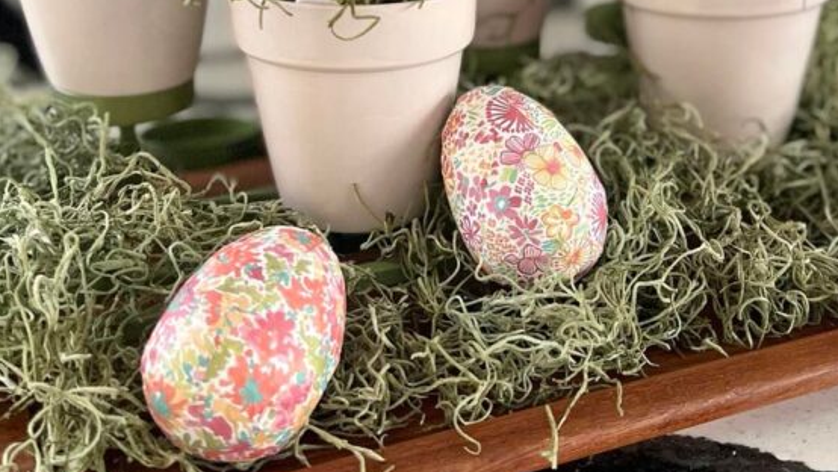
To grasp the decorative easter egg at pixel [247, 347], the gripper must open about 4.3 cm.
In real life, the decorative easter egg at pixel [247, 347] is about 6.3 cm long.
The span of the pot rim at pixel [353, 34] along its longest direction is 6.8 cm.
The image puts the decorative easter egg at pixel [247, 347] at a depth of 45.2 cm.
